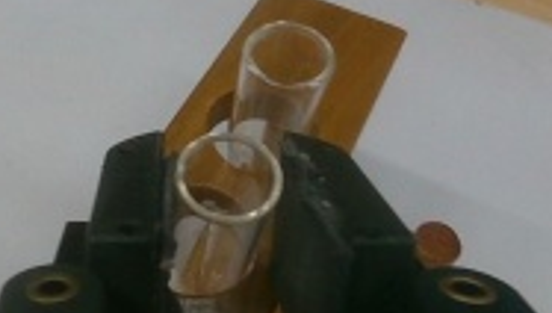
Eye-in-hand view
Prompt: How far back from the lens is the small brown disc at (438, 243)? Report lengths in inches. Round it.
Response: ~5 inches.

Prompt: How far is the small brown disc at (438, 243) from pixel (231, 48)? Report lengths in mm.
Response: ~59 millimetres.

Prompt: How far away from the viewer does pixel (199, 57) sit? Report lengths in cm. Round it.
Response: ~26 centimetres.

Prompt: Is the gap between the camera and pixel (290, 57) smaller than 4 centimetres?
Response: No.

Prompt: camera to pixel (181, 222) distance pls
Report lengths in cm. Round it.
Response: ~9 centimetres.

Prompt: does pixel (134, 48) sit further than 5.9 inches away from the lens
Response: Yes.

